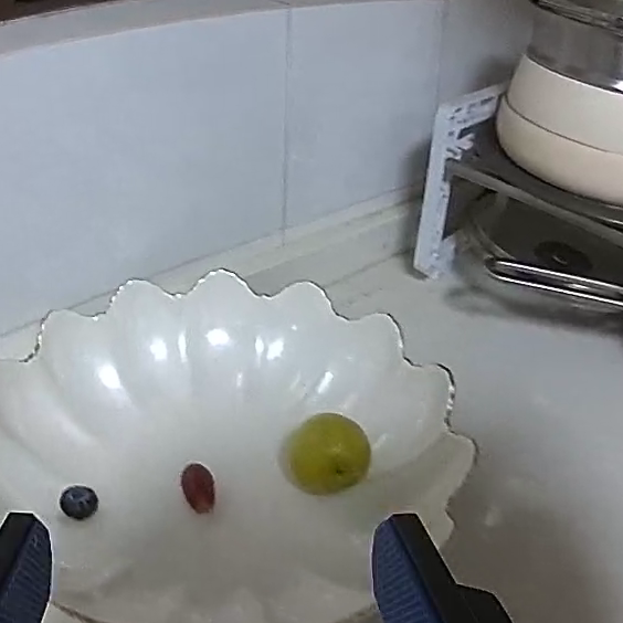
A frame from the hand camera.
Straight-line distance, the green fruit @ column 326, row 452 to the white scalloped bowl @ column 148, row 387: 14.2 centimeters.
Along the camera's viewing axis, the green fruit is 37.8 centimeters out.
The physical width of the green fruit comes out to 5.0 centimeters.
